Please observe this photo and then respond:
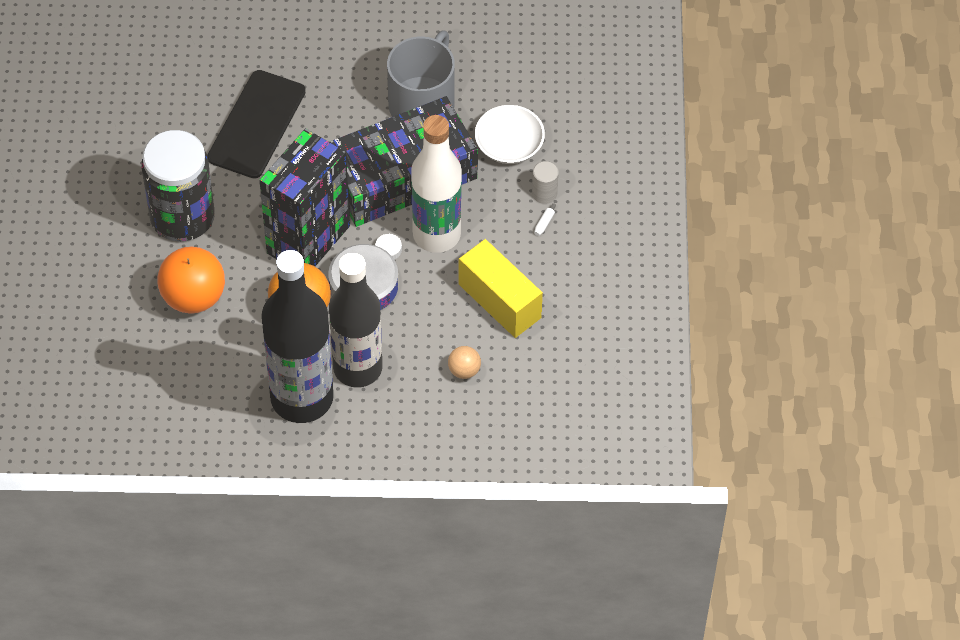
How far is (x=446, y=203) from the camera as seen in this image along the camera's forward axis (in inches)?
136.09

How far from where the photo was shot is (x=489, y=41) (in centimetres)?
371.5

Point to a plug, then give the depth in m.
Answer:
(544,220), 3.558 m

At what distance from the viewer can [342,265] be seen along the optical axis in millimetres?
3263

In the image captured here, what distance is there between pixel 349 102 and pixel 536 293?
40.4 cm

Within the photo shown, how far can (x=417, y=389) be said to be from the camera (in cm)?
344.5

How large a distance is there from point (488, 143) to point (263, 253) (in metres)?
0.323

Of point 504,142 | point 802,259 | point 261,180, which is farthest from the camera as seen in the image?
point 802,259

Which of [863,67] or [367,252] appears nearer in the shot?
[367,252]

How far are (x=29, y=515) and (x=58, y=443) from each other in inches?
12.84

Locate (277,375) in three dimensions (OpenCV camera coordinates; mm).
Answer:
(-236, 65, 3338)

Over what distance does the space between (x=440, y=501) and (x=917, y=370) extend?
160.2 cm

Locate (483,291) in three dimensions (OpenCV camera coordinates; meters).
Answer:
(0.004, -0.035, 3.472)

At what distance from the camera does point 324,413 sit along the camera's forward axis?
11.236ft

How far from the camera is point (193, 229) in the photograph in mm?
3528

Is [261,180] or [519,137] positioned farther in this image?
[519,137]

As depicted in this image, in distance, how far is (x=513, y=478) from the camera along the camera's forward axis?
3.384 meters

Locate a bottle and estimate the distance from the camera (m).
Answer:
(436, 190), 3.428 m

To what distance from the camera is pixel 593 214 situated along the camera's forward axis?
11.738 feet
